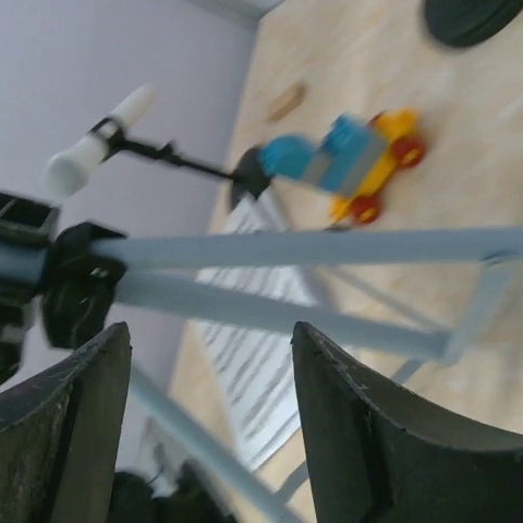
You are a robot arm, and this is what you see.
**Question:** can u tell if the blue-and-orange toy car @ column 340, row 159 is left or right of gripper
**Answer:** right

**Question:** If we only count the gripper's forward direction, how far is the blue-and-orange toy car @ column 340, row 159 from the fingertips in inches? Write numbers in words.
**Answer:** ten inches

